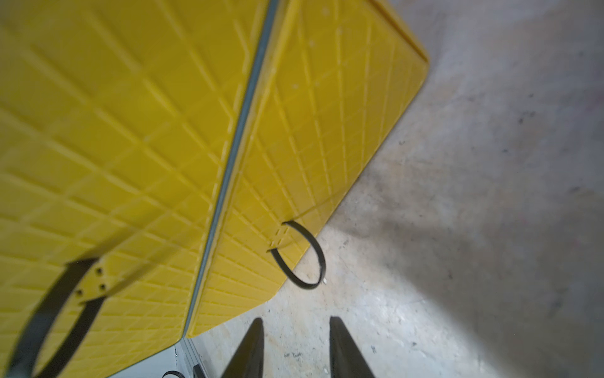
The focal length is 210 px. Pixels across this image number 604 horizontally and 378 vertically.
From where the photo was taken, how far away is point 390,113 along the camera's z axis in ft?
0.308

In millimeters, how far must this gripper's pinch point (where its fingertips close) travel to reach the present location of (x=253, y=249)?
39

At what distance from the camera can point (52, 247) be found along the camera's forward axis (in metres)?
0.054

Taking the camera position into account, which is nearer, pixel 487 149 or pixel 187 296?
pixel 487 149

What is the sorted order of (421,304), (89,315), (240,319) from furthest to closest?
(240,319) > (421,304) > (89,315)

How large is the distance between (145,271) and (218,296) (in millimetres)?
58

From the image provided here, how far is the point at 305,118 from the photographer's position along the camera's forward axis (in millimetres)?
70

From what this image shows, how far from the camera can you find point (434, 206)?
3.73 inches

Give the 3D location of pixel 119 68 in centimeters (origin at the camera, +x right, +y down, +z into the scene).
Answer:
(-3.3, -2.3, 3.9)

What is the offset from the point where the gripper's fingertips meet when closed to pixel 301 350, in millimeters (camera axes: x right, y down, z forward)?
(2, 67, 82)

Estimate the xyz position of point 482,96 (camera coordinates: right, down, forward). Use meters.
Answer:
(0.070, -0.036, 0.080)

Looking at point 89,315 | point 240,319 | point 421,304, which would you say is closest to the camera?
point 89,315

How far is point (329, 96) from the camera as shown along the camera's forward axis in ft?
0.226

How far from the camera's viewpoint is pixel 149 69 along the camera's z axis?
42mm

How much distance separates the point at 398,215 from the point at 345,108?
6.0 centimetres

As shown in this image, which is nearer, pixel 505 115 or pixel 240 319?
pixel 505 115

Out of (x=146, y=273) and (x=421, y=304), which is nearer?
(x=146, y=273)

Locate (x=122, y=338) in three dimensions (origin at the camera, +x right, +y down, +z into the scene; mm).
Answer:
(-83, 62, 100)

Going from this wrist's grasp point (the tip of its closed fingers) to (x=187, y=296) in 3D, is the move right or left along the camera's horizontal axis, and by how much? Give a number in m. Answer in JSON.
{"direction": "left", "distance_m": 0.056}

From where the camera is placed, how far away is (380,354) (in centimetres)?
12.1

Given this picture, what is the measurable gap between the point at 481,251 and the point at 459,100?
0.057 metres

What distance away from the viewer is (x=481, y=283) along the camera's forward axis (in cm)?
8.5

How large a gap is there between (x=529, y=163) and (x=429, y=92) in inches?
1.73

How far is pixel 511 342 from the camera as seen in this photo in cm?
7.9

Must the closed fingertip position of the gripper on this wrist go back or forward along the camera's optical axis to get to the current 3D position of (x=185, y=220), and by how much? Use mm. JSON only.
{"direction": "back", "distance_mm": 23}

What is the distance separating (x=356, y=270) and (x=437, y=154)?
0.074 m

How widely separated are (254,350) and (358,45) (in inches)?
3.77
